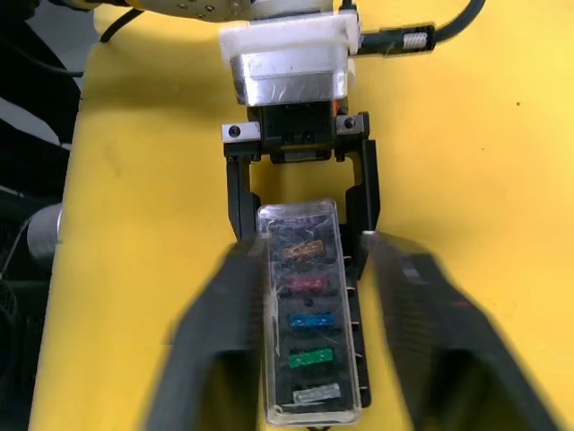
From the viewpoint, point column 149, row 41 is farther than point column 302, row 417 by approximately 133mm.
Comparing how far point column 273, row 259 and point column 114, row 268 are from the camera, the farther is point column 114, row 268.
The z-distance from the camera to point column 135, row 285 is 198mm.
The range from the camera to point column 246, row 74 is 127mm.
